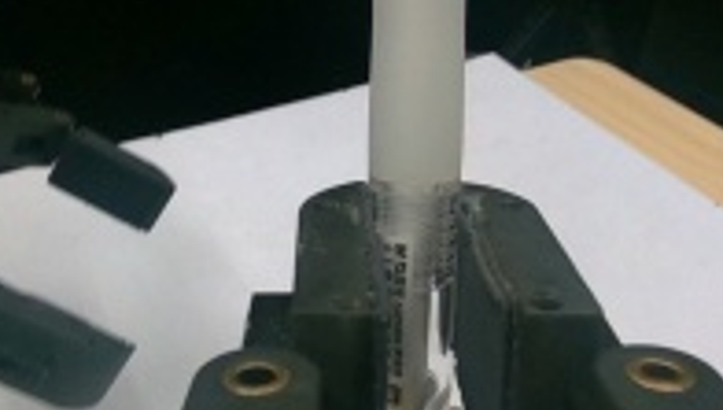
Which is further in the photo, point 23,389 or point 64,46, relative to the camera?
point 64,46

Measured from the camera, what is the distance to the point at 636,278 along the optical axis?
1.231 ft

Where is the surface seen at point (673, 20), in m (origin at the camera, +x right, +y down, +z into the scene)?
(0.562, -0.333, 1.459)

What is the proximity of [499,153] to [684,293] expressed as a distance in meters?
0.136

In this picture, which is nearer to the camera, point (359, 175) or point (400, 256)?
point (400, 256)

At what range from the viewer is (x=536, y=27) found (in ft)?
4.831

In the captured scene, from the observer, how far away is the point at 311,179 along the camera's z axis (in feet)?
1.436

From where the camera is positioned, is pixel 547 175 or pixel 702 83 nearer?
pixel 547 175

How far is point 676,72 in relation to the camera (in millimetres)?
1492

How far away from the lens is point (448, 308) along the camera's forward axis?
0.317 feet

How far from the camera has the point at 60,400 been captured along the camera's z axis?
202mm

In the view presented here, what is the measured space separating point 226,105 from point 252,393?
0.911 m

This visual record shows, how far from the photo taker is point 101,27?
2.743 ft

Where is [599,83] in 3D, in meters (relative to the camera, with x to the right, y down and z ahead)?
(0.168, -0.086, 0.572)

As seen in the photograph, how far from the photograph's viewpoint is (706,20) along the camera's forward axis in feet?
4.665

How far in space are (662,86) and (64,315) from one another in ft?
4.867

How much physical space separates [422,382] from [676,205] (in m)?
0.365
